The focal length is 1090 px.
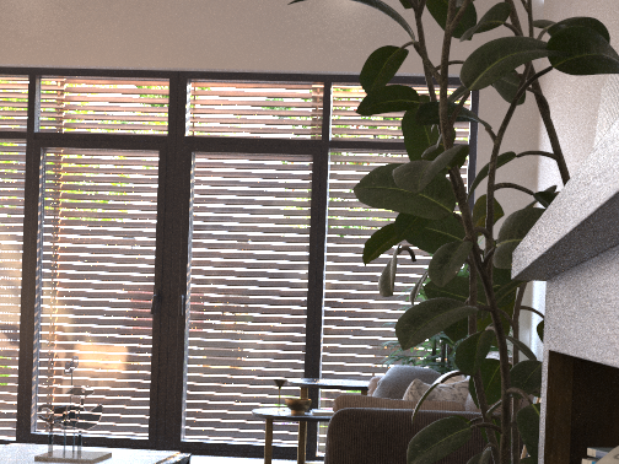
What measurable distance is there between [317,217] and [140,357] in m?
1.75

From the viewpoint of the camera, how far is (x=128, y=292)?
8.47 meters

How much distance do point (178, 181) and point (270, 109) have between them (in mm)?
886

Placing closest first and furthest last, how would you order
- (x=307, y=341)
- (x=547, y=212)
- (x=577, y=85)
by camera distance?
(x=547, y=212) → (x=577, y=85) → (x=307, y=341)

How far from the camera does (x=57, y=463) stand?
5319 mm

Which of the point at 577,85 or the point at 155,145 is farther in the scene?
the point at 155,145

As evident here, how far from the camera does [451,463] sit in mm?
4562

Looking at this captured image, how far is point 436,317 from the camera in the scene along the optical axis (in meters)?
1.66

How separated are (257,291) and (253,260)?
237mm

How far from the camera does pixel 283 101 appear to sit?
844cm

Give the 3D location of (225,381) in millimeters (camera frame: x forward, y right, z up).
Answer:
(8319, -645, -1145)

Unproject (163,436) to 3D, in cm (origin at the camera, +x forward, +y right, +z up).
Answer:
(827, -111, -156)

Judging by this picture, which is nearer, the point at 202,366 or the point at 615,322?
the point at 615,322

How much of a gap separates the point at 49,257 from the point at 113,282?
0.55 m

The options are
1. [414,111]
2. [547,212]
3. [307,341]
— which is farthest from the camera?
[307,341]

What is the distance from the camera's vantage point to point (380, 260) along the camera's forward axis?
8238 mm

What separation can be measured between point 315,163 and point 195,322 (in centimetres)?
152

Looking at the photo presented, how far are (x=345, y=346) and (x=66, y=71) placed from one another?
3.00 meters

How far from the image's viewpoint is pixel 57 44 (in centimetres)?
853

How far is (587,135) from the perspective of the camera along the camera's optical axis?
4.77 meters

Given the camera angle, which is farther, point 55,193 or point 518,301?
point 55,193

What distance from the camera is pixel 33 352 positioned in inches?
333

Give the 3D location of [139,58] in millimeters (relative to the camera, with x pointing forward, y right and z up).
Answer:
(8432, -1271, 1293)
